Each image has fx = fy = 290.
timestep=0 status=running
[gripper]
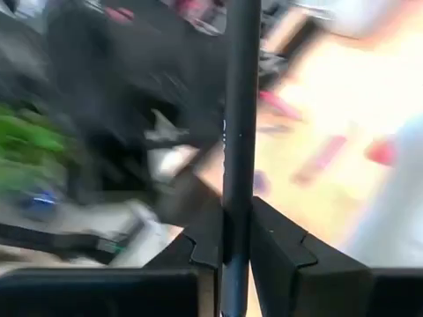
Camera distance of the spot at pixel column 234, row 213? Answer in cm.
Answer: That's 9.0 centimeters.
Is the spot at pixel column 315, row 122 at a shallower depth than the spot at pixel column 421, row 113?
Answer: no
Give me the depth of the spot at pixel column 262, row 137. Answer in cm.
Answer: 55.7 centimeters or so.
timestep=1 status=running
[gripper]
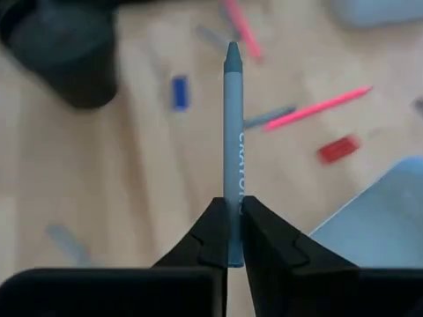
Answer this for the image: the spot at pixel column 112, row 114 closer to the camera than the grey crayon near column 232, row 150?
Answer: no
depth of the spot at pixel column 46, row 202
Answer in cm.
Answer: It's about 30.1 centimeters away.
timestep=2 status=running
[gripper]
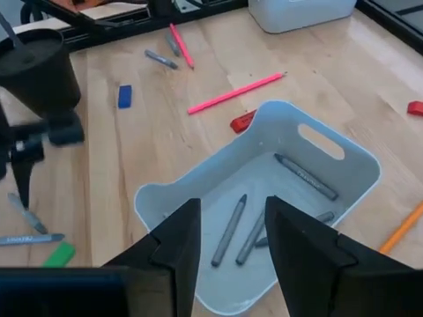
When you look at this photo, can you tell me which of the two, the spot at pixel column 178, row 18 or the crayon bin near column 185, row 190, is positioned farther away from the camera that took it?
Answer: The spot at pixel column 178, row 18 is deeper.
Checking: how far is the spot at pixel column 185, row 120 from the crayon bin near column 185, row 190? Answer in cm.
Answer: Just about 14.7 centimeters.
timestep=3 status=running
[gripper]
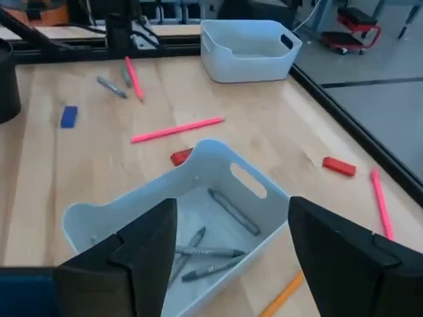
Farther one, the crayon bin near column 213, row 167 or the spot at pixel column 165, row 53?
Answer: That's the spot at pixel column 165, row 53.
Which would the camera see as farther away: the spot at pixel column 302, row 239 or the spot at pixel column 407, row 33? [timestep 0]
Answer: The spot at pixel column 407, row 33 is more distant.
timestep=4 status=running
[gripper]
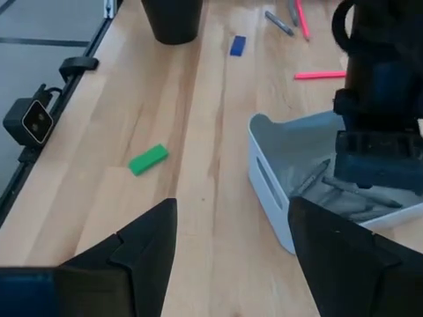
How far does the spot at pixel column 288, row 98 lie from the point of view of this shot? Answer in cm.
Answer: I'd estimate 42.2 centimeters.
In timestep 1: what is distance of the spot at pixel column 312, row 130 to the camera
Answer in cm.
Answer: 36.2 centimeters, roughly.
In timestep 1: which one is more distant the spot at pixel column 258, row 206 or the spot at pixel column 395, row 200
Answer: The spot at pixel column 395, row 200, it's more distant.
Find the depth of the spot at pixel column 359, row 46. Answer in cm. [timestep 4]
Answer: Approximately 19.7 centimeters.
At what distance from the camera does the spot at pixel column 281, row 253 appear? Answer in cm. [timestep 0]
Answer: I'd say 6.5 centimeters.
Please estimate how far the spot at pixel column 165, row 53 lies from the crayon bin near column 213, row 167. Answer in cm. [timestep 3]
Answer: Looks like 39.6 centimeters.
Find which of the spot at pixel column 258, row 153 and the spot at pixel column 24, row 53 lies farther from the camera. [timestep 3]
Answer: the spot at pixel column 24, row 53
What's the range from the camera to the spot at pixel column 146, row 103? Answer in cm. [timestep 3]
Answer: I'd say 51.6 centimeters.
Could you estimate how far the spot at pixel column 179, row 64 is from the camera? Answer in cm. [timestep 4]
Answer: Its depth is about 47.0 centimeters.
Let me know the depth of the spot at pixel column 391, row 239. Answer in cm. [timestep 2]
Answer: 28.4 centimeters or so.
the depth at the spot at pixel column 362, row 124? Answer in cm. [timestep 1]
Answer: It's 37.1 centimeters away.
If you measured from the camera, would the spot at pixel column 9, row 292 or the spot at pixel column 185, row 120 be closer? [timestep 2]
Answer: That would be the spot at pixel column 9, row 292.
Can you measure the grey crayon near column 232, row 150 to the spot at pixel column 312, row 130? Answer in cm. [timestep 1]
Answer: 28.5 centimeters or so.
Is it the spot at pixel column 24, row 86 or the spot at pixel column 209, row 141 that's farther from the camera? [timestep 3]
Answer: The spot at pixel column 24, row 86, I'd say.
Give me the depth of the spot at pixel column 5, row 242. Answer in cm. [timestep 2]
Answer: Depth: 32.5 centimeters.
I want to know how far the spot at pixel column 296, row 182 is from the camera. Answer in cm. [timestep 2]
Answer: Around 33.6 centimeters.
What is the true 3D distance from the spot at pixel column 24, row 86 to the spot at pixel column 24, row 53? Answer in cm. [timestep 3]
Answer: Around 9.5 centimeters.
